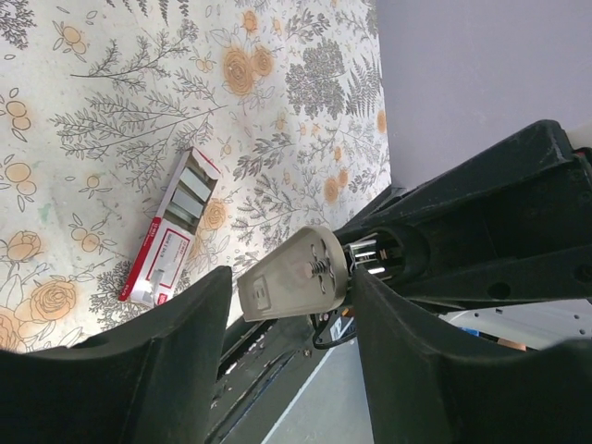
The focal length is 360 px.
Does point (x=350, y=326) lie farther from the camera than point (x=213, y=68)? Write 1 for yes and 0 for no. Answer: 1
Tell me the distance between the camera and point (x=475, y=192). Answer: 17.0 centimeters.
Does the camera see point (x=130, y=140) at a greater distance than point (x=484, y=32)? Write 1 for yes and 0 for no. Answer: 0
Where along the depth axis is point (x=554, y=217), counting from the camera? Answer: 16.2 centimeters.
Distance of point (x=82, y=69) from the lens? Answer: 23.5 centimeters.
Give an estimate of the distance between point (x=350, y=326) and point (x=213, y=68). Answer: 44.4 centimeters.
